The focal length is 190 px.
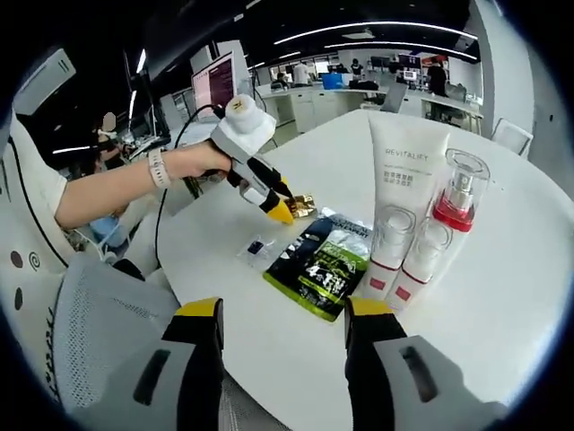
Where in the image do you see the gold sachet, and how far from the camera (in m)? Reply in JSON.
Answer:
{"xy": [303, 206], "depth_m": 0.326}

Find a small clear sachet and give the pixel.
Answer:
[257,247]

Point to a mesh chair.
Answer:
(99,346)

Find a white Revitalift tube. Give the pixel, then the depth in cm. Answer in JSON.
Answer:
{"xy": [408, 180], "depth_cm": 11.5}

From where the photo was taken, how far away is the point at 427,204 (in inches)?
4.49

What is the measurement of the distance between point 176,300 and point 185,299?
2.5 centimetres

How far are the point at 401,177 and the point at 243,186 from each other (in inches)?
7.98

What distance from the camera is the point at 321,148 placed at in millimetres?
543

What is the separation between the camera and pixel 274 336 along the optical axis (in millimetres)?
182

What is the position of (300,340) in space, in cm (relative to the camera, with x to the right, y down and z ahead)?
(1.8, 13.5, 17.3)

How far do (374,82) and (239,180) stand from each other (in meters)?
2.517

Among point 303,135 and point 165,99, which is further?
point 165,99

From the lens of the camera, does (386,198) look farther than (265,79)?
No

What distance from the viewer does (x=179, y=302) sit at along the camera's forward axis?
23.7cm

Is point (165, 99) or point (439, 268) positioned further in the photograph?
point (165, 99)

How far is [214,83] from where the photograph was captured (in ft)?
1.713

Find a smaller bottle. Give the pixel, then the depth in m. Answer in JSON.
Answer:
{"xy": [387, 256], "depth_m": 0.128}

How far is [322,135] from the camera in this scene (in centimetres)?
64.5

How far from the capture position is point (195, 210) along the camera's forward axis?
0.426 metres

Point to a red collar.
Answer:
(453, 211)

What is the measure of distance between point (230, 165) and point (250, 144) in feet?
0.144

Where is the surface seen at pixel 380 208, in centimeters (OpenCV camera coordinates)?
(7.9, -0.6, 14.2)

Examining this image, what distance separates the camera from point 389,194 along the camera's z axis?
130 millimetres
